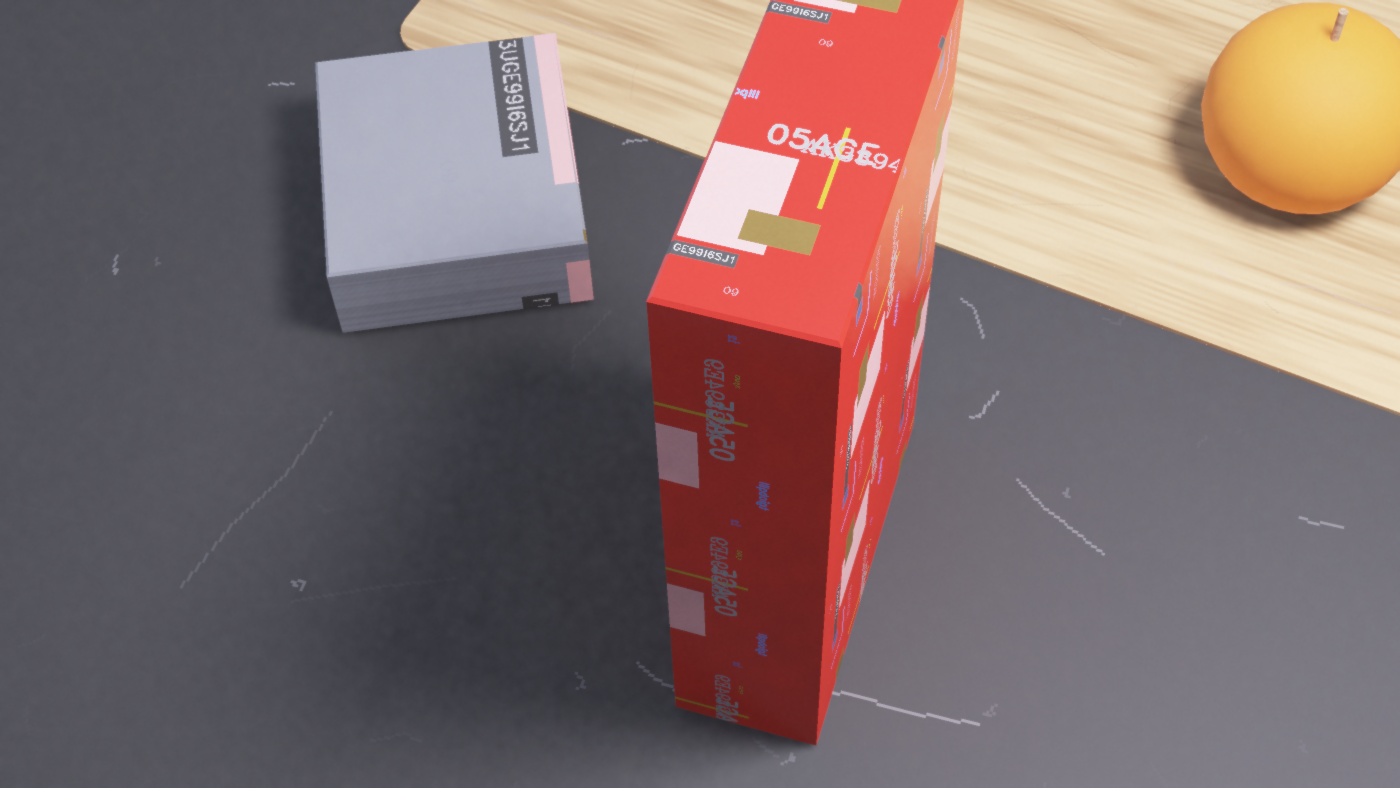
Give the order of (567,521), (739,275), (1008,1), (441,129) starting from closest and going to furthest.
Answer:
(739,275) < (567,521) < (441,129) < (1008,1)

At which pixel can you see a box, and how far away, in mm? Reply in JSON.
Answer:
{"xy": [449, 183], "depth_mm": 553}

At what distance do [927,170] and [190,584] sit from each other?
0.746 feet

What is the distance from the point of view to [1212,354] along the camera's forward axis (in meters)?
0.549

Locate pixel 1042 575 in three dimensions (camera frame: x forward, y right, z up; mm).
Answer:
(510, 89, -47)

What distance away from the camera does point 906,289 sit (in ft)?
1.417

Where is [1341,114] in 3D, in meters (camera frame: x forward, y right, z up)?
(0.532, 0.173, 0.075)

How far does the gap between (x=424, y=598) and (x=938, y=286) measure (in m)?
0.171

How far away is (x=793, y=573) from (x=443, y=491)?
0.142 m

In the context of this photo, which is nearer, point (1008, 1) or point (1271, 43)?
point (1271, 43)

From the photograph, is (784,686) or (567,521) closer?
(784,686)

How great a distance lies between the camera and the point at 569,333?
558 mm

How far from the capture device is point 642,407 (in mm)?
543

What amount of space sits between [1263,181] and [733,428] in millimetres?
237

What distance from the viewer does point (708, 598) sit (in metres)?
0.438

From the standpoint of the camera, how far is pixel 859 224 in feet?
1.187

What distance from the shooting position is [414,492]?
1.734 ft

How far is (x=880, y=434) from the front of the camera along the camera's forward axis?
1.487 ft
